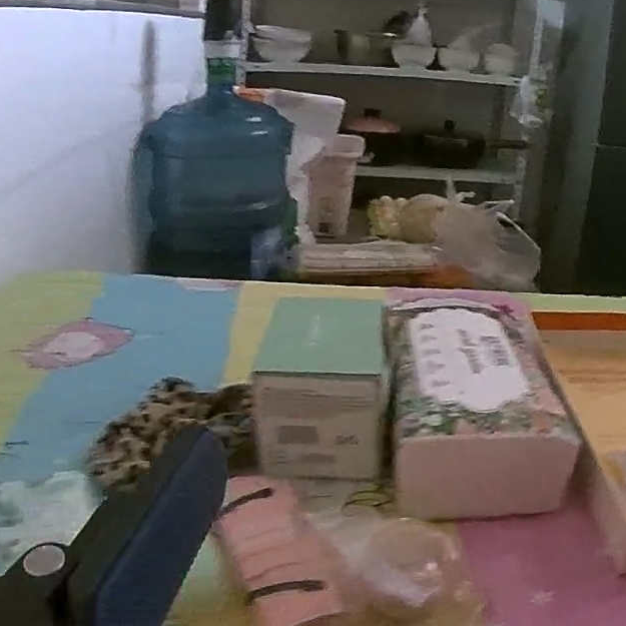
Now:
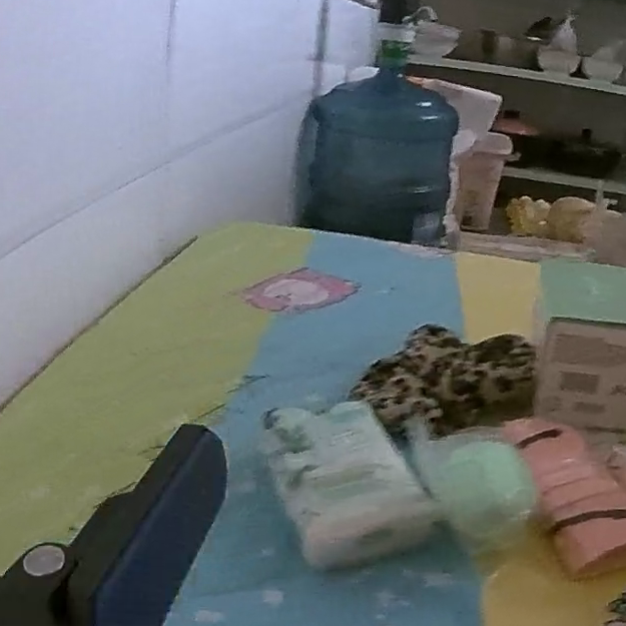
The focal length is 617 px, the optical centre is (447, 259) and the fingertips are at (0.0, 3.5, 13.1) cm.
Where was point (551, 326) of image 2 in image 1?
[256, 380]
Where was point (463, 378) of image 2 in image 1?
[182, 437]
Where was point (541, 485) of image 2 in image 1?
[240, 551]
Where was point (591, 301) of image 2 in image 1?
[305, 349]
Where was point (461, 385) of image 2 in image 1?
[179, 444]
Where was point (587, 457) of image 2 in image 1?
[294, 519]
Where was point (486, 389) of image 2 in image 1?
[208, 446]
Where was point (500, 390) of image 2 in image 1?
[223, 446]
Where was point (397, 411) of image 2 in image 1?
[113, 476]
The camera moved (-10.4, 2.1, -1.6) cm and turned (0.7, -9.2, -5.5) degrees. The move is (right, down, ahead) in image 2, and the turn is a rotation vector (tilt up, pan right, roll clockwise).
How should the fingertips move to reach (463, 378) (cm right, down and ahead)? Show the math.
Match in image 1: (182, 437)
Lens distortion: too large to triangulate
Depth by eye ≈ 31.5 cm
Right of the camera = (x - centre x) · depth / focal length = (463 - 447) · 31.5 / 617 = 0.8 cm
Down from the camera = (y - centre y) · depth / focal length = (378 - 259) · 31.5 / 617 = 6.1 cm
Offset = (right, down, depth) - fingertips = (0.8, 6.1, 31.5) - (0.0, 3.5, 13.1) = (0.8, 2.6, 18.4) cm
Would the fingertips close on that exact spot? no
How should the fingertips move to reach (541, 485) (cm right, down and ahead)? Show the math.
Match in image 1: (240, 551)
Lens distortion: too large to triangulate
Depth by eye ≈ 26.0 cm
Right of the camera ≈ 4.2 cm
Down from the camera ≈ 10.1 cm
Offset = (right, down, depth) - fingertips = (4.2, 10.1, 26.0) - (0.0, 3.5, 13.1) = (4.2, 6.6, 12.9) cm
Would the fingertips close on that exact spot? no
